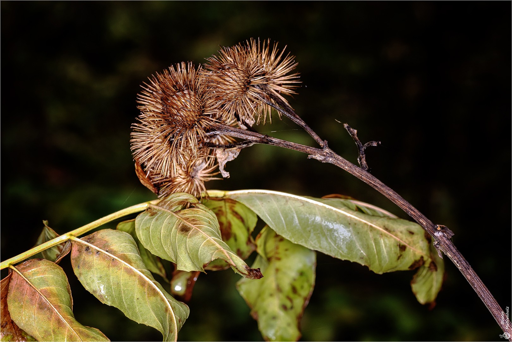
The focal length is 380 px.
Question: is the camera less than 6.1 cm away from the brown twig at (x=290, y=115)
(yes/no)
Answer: no

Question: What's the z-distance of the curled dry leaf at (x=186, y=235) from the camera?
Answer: 9.6 cm

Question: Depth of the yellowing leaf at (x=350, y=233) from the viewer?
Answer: 11.4 cm

